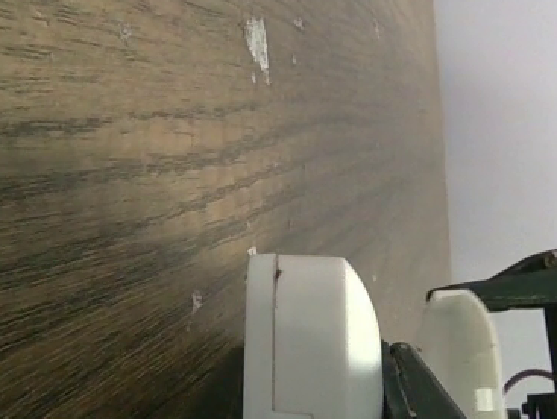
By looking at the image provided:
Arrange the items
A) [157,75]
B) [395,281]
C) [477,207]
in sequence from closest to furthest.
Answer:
[157,75]
[395,281]
[477,207]

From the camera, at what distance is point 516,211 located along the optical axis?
755mm

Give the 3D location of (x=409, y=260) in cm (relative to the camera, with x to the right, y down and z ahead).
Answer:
(9.3, 3.6, 42.1)

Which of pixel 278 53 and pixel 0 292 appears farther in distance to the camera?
pixel 278 53

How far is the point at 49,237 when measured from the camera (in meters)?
0.089

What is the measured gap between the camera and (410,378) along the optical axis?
8.1 cm

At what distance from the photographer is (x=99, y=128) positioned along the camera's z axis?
100 mm

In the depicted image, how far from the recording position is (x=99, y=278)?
0.327 feet

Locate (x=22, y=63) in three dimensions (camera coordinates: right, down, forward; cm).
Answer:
(-3.6, -2.1, 8.5)

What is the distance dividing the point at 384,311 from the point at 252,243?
183 mm

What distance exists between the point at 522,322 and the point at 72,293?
2.544 ft

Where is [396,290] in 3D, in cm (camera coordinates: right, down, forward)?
(7.3, 4.9, 36.6)

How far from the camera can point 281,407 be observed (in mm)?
73

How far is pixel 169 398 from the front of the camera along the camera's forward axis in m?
0.118

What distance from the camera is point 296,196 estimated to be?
19.6cm

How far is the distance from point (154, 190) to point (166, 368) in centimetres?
3.4

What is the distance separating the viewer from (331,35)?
247 millimetres

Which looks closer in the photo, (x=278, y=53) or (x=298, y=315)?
(x=298, y=315)

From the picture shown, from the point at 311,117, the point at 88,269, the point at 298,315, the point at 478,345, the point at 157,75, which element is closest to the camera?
the point at 298,315

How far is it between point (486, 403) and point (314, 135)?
11.5 centimetres

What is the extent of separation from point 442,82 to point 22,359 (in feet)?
2.451

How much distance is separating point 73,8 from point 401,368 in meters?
0.075
